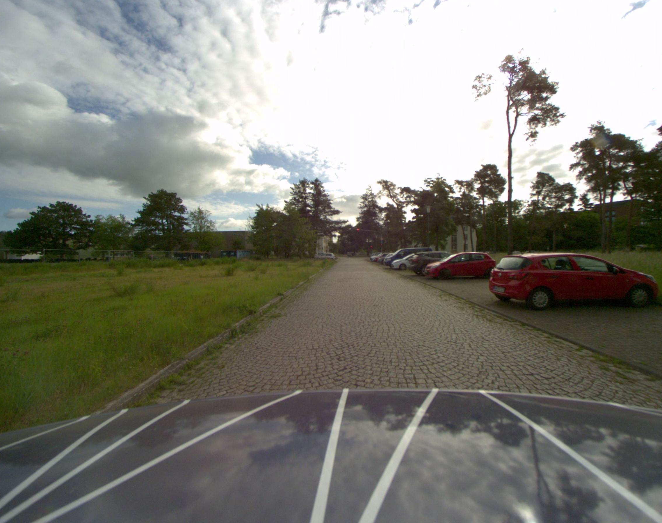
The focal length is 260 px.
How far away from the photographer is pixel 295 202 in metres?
69.9

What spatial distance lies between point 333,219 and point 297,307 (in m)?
66.4

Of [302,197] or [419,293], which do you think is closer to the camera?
[419,293]

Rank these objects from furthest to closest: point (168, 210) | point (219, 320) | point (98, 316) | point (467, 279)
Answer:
point (168, 210), point (467, 279), point (98, 316), point (219, 320)

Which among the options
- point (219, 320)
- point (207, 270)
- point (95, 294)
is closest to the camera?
point (219, 320)

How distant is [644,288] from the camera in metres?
6.26

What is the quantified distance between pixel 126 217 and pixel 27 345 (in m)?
87.9

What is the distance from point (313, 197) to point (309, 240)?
21822mm

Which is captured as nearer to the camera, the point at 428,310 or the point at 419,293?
the point at 428,310

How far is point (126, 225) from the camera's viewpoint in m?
76.9

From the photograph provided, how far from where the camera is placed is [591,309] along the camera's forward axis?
7.04 metres

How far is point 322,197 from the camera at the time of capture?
7125 centimetres

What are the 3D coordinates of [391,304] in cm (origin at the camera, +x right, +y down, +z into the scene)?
(194, 135, 822)

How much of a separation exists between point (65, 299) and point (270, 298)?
7.80 meters

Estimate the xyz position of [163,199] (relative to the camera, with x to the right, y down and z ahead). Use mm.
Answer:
(-43489, -16381, 72037)

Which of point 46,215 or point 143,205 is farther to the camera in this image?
point 46,215

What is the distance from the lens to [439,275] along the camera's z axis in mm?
14330

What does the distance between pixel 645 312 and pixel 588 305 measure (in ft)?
4.69

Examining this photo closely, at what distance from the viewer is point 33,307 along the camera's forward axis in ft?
28.6

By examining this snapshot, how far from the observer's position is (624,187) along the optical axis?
3923 centimetres

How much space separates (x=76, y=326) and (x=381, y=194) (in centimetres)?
6487

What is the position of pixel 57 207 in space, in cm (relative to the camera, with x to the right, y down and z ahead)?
(-7352, -1477, 7619)

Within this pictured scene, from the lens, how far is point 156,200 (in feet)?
228
